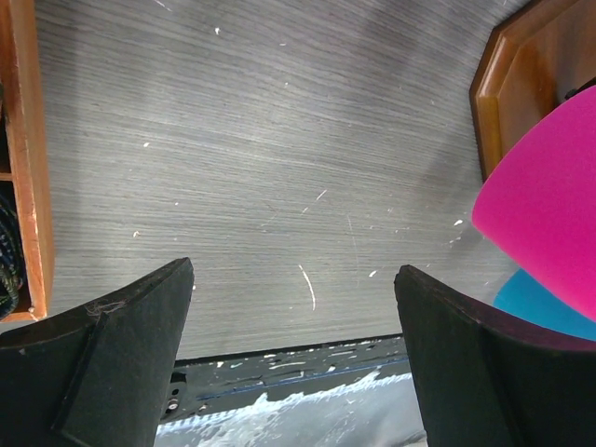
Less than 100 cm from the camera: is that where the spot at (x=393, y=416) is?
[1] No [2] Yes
2
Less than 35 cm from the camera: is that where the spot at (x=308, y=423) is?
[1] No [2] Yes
1
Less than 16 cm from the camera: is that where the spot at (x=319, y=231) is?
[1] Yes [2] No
2
